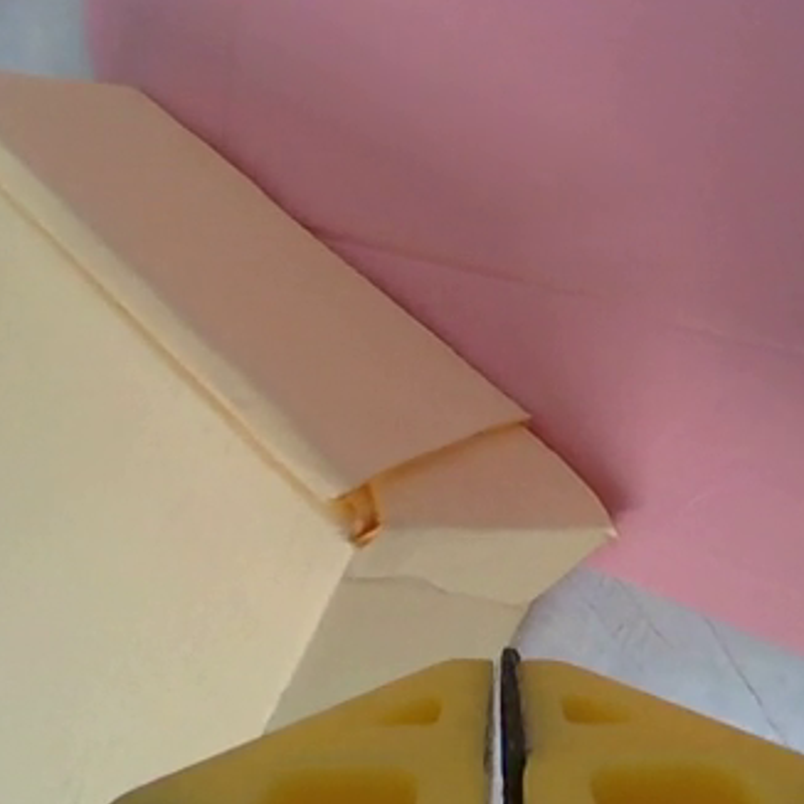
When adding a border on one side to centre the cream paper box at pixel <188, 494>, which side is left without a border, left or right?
right
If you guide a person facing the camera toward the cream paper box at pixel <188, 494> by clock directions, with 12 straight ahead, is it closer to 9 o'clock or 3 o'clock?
3 o'clock
